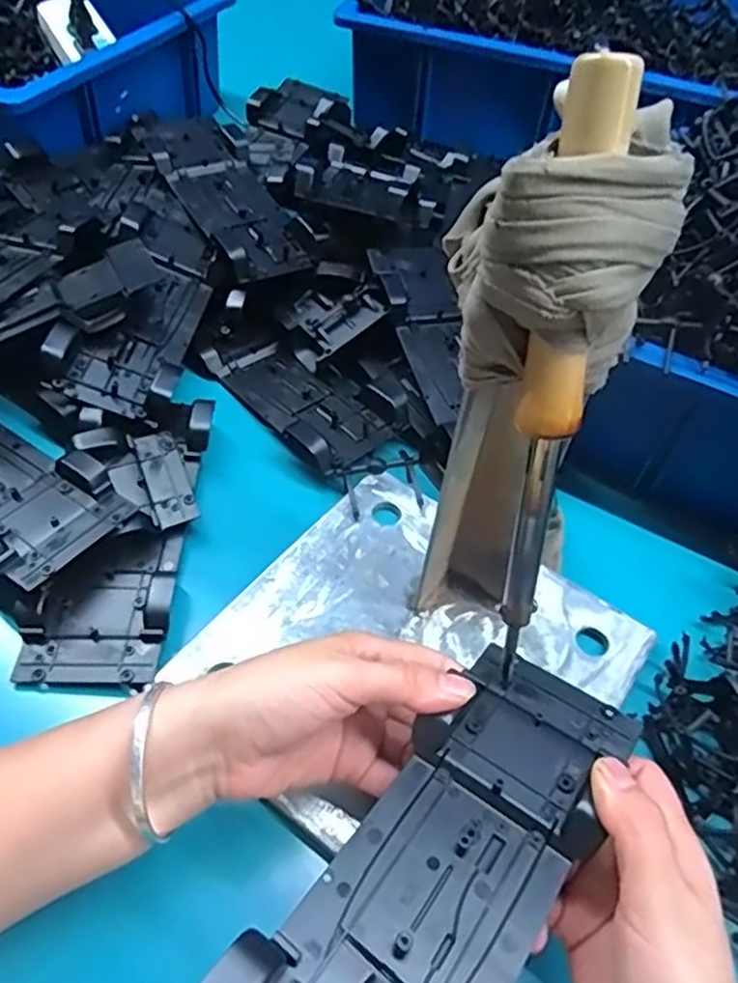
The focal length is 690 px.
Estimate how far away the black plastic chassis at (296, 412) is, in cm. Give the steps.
Edge pixels: (210, 348), (341, 470)
True span: about 12.4 cm
Span in pixels = sqrt((341 - 210)^2 + (470 - 348)^2) = 179 px
Distance from the camera = focal length * true span / span in pixels = 690 * 12.4 / 179 = 47.8 cm
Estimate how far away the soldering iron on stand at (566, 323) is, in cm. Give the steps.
Edge pixels: (650, 107), (421, 609)
True span: about 22.1 cm
Span in pixels = sqrt((650 - 421)^2 + (609 - 107)^2) = 552 px
Distance from the camera = focal length * true span / span in pixels = 690 * 22.1 / 552 = 27.6 cm
